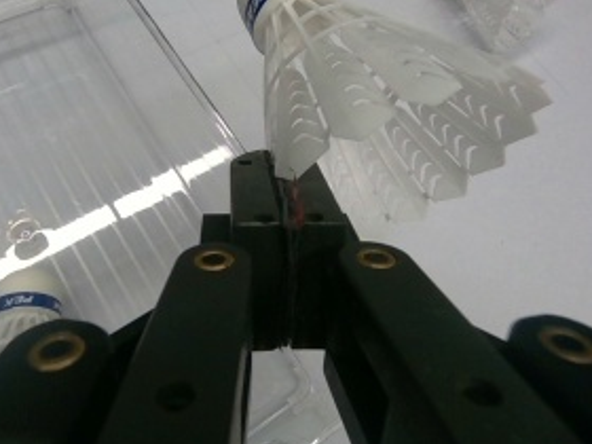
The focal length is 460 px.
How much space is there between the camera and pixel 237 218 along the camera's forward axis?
89 mm

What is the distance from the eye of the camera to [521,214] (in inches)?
10.61

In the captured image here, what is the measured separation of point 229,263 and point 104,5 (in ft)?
0.784

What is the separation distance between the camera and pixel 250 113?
9.84 inches

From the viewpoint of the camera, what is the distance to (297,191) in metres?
0.100

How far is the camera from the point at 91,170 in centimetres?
21.6

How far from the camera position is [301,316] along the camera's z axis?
9.0 cm

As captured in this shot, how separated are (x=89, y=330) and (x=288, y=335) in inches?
1.63

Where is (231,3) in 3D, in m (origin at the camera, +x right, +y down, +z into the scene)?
(-0.039, -0.132, 0.273)

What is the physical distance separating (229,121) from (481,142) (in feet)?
0.526

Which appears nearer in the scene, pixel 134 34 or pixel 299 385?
pixel 299 385

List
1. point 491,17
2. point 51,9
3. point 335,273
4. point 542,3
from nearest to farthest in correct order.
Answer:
point 335,273, point 51,9, point 491,17, point 542,3

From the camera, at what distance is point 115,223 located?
0.210 metres

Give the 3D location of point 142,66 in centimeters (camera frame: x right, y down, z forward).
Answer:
(-8.5, -8.6, 24.4)

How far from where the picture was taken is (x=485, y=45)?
30.9 cm

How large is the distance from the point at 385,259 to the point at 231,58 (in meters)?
0.209

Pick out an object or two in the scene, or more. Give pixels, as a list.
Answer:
- white shuttlecock (368, 91)

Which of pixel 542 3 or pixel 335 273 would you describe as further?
pixel 542 3
